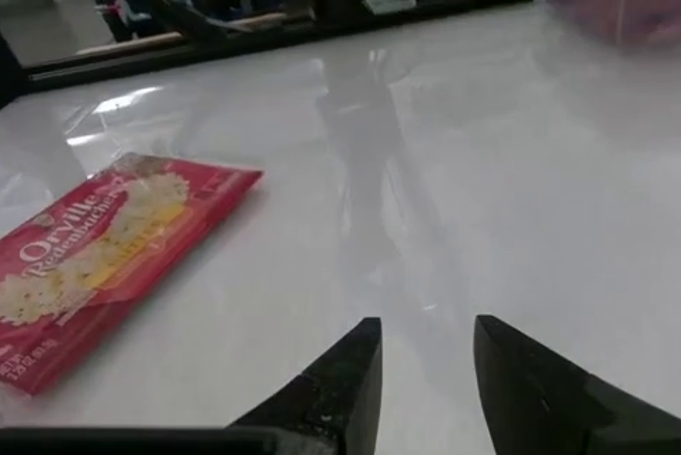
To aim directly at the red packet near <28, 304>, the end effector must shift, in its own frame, down.
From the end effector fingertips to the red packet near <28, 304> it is 18.8 centimetres.
